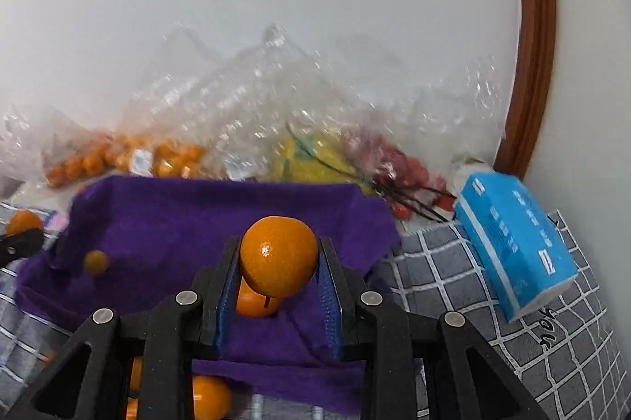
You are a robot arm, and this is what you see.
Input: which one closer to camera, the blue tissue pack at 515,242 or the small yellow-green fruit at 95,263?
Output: The blue tissue pack.
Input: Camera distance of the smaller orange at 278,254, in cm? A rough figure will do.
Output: 10 cm.
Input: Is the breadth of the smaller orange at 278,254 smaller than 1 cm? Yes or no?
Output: No.
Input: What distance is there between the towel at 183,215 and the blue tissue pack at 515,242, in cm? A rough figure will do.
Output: 35 cm.
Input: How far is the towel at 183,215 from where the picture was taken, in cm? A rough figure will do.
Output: 31 cm.
